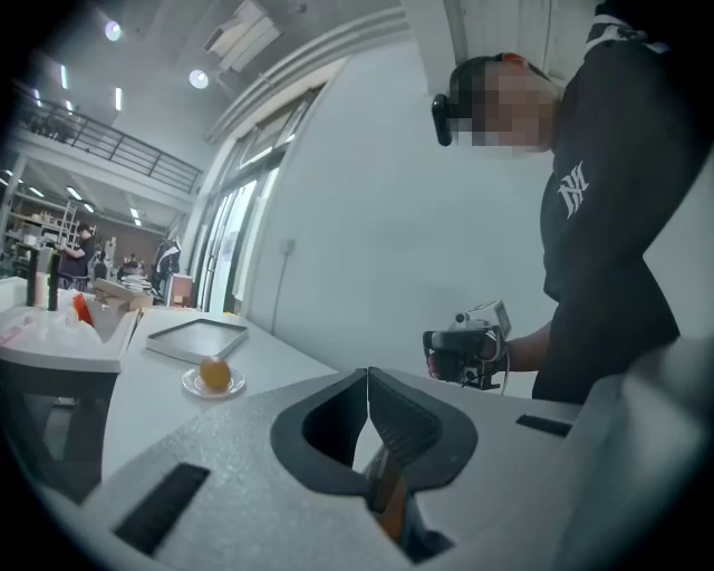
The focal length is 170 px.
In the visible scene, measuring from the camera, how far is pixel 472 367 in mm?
231

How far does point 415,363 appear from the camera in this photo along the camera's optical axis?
1.916 ft

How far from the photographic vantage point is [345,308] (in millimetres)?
741

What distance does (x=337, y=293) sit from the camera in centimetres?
76.9

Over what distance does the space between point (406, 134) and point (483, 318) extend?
39.96 inches

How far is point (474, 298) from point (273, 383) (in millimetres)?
695

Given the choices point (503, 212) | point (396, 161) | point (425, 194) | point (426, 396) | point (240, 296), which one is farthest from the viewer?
point (240, 296)

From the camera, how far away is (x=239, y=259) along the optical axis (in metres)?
1.702

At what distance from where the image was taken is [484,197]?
0.549m

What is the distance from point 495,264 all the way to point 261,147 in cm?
374.7

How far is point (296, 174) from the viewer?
1046 millimetres

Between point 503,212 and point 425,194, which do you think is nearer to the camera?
point 503,212

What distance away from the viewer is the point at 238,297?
168.1cm

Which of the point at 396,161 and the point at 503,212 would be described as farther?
the point at 396,161

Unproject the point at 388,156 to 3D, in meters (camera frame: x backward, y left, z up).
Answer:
(-0.755, -0.149, 0.677)

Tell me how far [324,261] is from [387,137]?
804mm

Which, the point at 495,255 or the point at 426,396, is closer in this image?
the point at 426,396

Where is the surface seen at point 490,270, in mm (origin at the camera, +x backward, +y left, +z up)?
(-521, -471, 52)

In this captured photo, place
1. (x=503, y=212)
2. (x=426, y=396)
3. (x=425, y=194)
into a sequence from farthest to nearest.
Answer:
1. (x=425, y=194)
2. (x=503, y=212)
3. (x=426, y=396)

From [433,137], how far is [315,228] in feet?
2.634

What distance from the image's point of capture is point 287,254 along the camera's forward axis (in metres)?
0.950

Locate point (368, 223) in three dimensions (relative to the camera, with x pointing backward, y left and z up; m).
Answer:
(-0.750, -0.038, 0.284)

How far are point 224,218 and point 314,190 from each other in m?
2.145
